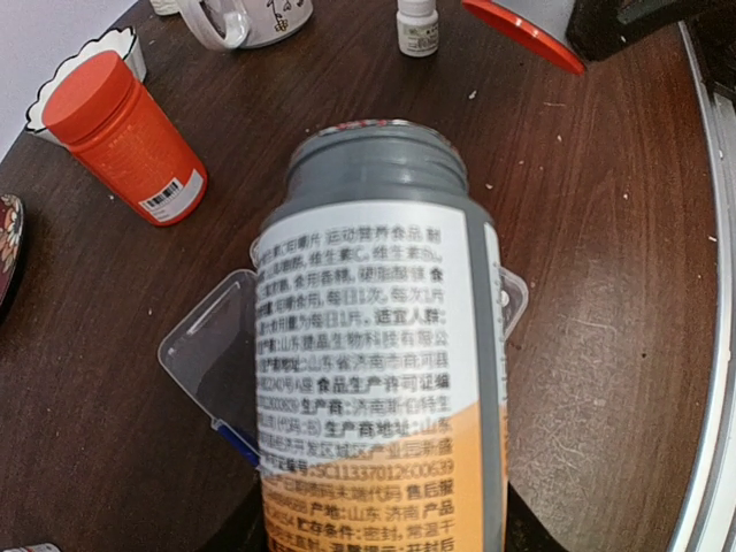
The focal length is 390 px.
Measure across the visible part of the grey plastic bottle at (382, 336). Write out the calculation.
Physical size ≈ 4.3 cm
Opposite edges: (257, 336), (501, 336)
Size in the image = 501 - 257 = 244 px
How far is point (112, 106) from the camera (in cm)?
13.7
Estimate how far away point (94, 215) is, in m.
0.238
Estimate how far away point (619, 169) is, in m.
0.202
